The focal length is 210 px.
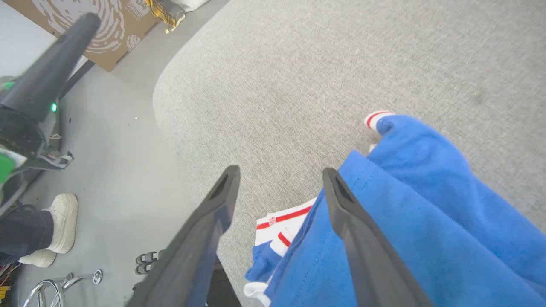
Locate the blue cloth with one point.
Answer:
(426, 204)

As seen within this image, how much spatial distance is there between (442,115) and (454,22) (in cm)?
9.6

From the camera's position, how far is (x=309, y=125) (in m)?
0.200

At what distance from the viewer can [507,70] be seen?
0.150 meters

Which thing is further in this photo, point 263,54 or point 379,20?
point 263,54

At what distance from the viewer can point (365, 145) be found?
172 millimetres

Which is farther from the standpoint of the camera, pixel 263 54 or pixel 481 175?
pixel 263 54

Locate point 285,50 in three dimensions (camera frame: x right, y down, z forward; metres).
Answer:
(0.014, -0.119, 0.247)

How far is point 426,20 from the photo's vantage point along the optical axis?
0.190 metres

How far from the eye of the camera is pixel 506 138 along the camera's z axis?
0.136 m

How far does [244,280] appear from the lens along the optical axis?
193 mm

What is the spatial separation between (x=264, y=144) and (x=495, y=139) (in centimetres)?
17.8

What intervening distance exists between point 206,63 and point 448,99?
0.295m

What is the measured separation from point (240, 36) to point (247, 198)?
22.9cm

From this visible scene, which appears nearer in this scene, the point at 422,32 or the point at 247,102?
the point at 422,32

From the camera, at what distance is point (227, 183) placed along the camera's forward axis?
3.57 inches

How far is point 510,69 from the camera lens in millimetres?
149

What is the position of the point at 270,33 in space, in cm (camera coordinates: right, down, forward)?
(-0.4, -15.4, 27.2)
